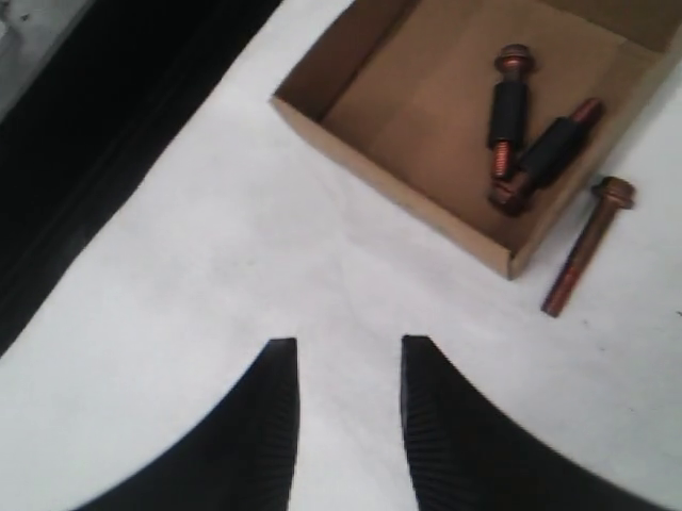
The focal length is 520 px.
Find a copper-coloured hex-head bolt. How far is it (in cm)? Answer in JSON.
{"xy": [515, 63], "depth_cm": 28.0}
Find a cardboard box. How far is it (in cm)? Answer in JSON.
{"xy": [389, 95], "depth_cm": 31.4}
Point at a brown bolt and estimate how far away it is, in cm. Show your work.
Position in the image: (614, 192)
Edges: (555, 282), (624, 181)
Size in pixels = √((624 - 555)² + (282 - 181)²) = 122 px
True size ≈ 5.7 cm
Depth = focal length · true size / size in pixels = 520 · 5.7 / 122 = 24.3 cm
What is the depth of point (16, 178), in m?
0.357
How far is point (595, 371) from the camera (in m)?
0.249
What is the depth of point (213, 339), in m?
0.310
